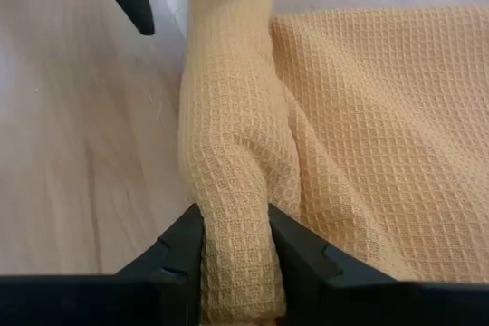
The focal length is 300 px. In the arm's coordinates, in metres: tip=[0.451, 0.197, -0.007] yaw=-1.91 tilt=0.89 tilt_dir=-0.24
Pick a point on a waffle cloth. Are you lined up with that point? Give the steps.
Waffle cloth: at (338, 100)
Spot straight below the gripper: (235, 214)
Error right in the picture: about 0.047 m
Error up in the picture: about 0.052 m
Picture right, in the arm's axes = (cos(yaw), sin(yaw)) = (cos(-1.91), sin(-1.91)) = (-0.333, -0.943)
Picture up, in the arm's axes = (-sin(yaw), cos(yaw)) = (0.943, -0.333)
Move = error right * picture right + error up * picture up = 0.047 * (-0.333, -0.943) + 0.052 * (0.943, -0.333) = (0.033, -0.062) m
Goal = tip + move = (0.451, 0.197) + (0.033, -0.062) = (0.484, 0.135) m
Distance to move = sqrt(0.033^2 + (-0.062)^2) = 0.070 m
Lined up (within 0.02 m)? 0.070 >= 0.02, so no
